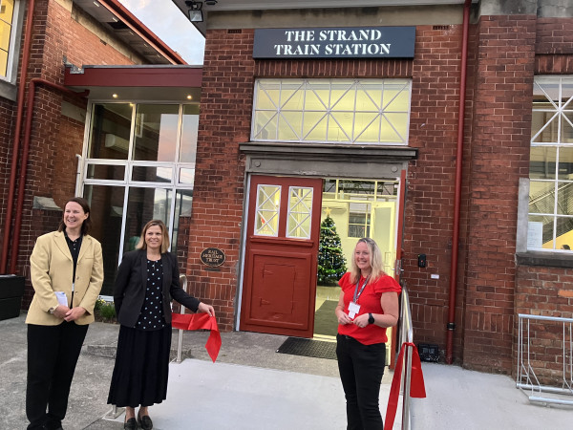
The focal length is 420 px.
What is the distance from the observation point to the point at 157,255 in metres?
3.49

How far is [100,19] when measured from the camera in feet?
28.6

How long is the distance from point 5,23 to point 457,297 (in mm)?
8751

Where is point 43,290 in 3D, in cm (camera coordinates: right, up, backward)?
(-178, -55, -306)

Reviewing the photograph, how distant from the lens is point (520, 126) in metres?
5.52

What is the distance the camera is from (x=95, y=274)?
134 inches

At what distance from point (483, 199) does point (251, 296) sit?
11.7 ft

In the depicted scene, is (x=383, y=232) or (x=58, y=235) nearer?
(x=58, y=235)

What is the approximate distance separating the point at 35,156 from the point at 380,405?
6.89m

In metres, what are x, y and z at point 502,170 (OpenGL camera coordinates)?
(2.84, 0.58, -5.50)

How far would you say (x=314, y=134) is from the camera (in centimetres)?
641

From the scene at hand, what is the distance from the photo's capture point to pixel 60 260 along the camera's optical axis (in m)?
3.19

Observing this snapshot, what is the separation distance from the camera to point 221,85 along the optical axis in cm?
666

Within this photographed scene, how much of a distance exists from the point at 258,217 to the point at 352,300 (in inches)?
142

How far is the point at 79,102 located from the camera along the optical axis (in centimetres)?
821

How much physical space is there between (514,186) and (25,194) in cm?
776

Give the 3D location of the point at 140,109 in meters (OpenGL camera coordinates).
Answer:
(-2.89, 2.10, -8.32)

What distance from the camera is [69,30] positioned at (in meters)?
7.98

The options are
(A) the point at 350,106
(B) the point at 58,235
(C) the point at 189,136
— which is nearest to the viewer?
(B) the point at 58,235

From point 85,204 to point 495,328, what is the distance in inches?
196

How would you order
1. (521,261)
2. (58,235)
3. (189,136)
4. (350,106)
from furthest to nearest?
1. (189,136)
2. (350,106)
3. (521,261)
4. (58,235)

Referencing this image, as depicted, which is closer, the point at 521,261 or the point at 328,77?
the point at 521,261

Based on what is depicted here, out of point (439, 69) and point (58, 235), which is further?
point (439, 69)
